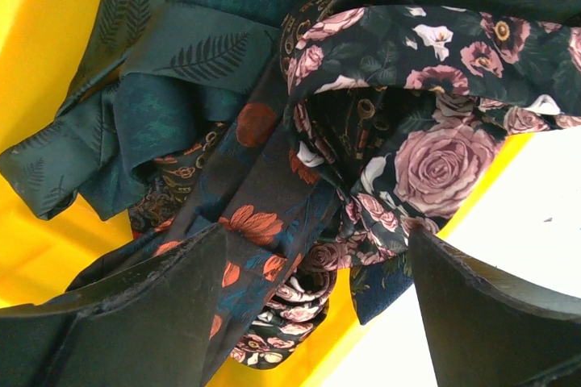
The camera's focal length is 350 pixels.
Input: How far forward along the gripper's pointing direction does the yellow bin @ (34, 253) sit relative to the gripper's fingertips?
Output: roughly 1.3 in
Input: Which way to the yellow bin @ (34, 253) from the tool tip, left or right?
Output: left
